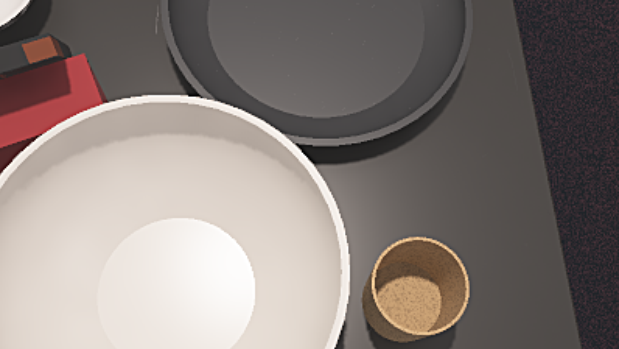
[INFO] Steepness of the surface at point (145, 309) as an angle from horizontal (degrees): 0
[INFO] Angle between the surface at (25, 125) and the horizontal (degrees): 0
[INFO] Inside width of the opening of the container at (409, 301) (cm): 4.6
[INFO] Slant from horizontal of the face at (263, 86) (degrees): 0
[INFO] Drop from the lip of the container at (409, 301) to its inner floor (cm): 4.3
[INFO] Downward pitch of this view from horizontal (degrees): 69
